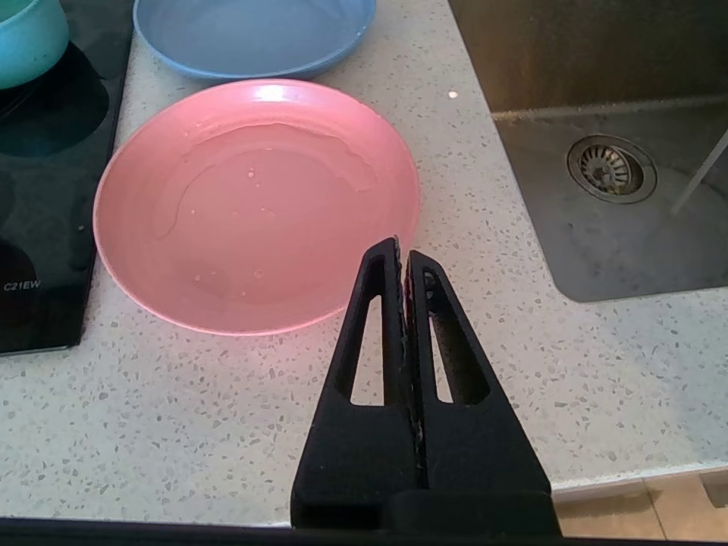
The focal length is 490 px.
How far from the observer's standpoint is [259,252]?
0.31 metres

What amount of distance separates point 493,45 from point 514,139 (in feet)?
0.42

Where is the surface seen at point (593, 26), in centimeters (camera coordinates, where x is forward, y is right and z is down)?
(62.6, 28.8, -31.0)

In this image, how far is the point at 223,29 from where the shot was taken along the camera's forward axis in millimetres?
435

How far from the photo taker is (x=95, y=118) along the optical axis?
1.209 ft

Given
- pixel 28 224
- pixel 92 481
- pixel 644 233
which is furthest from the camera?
pixel 644 233

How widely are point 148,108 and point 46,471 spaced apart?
0.27m

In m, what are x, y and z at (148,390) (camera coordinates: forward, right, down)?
(0.264, -0.117, 0.064)

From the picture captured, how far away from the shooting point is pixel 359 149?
34.9 cm

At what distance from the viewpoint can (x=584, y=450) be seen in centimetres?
25.0

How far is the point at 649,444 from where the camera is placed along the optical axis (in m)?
0.25

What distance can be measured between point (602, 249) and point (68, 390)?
0.56 metres

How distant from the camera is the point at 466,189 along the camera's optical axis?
1.117 feet

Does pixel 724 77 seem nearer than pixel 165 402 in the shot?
No

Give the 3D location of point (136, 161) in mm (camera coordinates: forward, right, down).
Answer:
(326, -152, -75)

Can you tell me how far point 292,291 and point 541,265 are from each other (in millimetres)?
154

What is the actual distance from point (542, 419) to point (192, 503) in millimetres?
182

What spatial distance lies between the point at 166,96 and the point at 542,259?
308 millimetres

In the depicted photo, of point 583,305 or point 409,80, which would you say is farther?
point 409,80

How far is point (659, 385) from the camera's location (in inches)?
10.59

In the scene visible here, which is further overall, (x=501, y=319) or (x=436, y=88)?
(x=436, y=88)

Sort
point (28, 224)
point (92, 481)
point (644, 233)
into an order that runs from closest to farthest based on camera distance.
point (92, 481) < point (28, 224) < point (644, 233)

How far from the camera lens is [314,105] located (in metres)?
0.37
